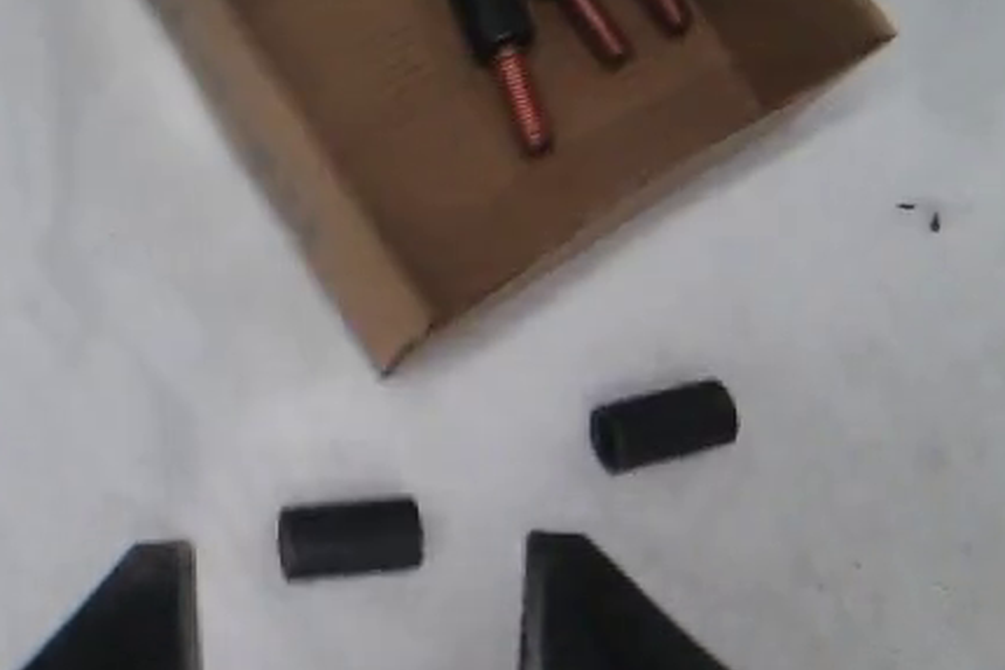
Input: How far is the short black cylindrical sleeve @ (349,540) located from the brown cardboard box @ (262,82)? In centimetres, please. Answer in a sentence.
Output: A straight line from the short black cylindrical sleeve @ (349,540) to the brown cardboard box @ (262,82) would be 10.4 centimetres long.
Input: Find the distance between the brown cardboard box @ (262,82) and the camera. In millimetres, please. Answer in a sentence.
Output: The brown cardboard box @ (262,82) has a depth from the camera of 243 millimetres.
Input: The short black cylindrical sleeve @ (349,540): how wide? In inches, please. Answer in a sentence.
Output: In reality, the short black cylindrical sleeve @ (349,540) is 0.7 inches wide.
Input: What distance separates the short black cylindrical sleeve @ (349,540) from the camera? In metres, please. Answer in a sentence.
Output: The depth of the short black cylindrical sleeve @ (349,540) is 0.263 metres.
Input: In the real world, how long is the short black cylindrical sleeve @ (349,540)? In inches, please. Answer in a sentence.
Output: In the real world, the longest dimension of the short black cylindrical sleeve @ (349,540) is about 1.3 inches.
